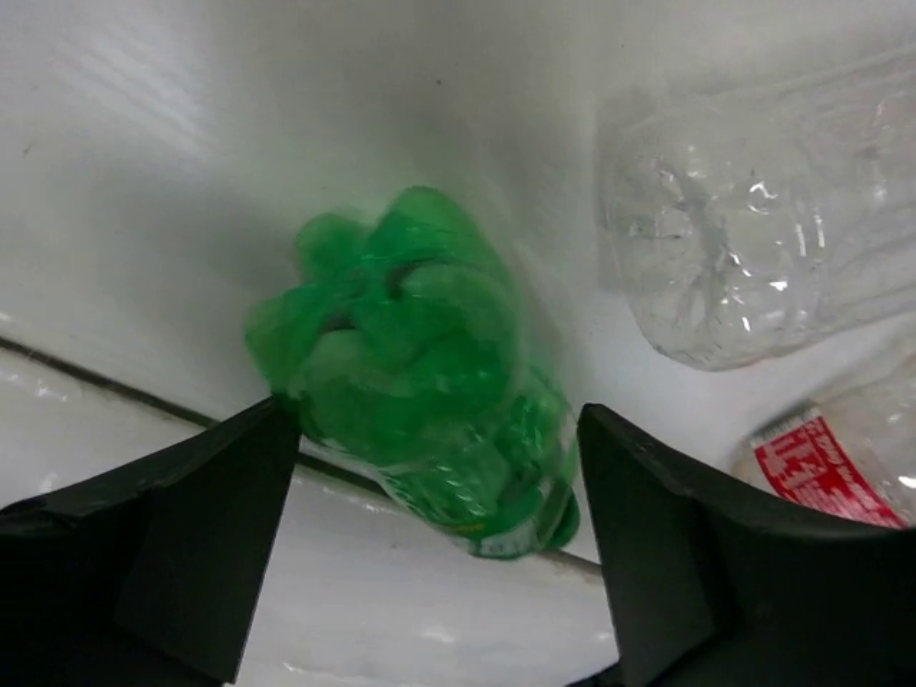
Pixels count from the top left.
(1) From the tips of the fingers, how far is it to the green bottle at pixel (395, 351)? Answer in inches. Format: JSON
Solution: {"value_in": 1.4}
